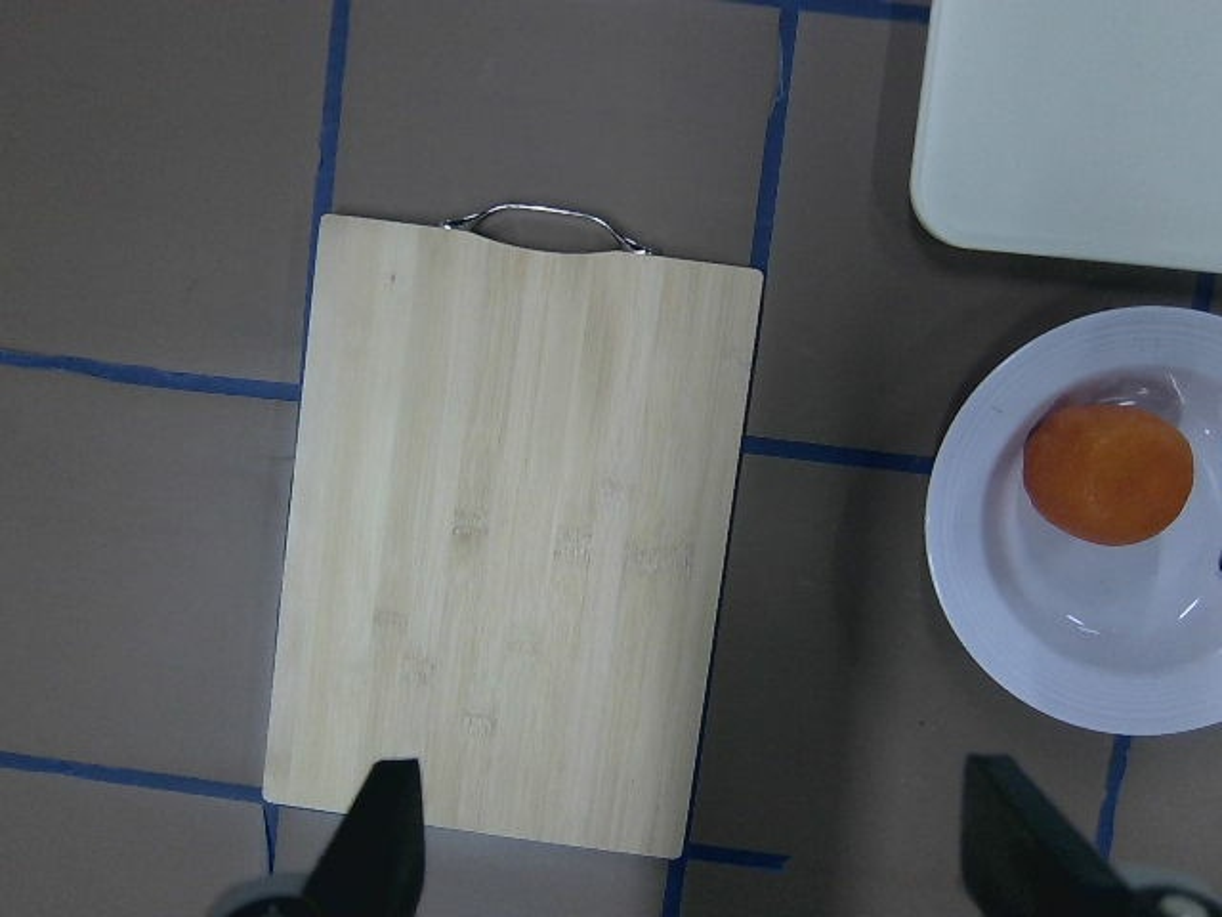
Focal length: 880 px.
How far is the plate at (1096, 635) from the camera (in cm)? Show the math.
Actual size ≈ 21.4 cm
Opposite edges: (1074, 321), (1074, 723)
Size in pixels = 723 - 321 = 402 px
Depth = focal length · actual size / size in pixels = 880 · 21.4 / 402 = 46.8 cm
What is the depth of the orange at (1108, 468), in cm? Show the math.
Actual size ≈ 7.0 cm
Opposite edges: (1108, 405), (1108, 543)
Size in pixels = 543 - 405 = 138 px
Depth = focal length · actual size / size in pixels = 880 · 7.0 / 138 = 44.6 cm
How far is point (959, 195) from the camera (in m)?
0.470
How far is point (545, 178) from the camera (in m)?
0.477
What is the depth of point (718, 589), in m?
0.491
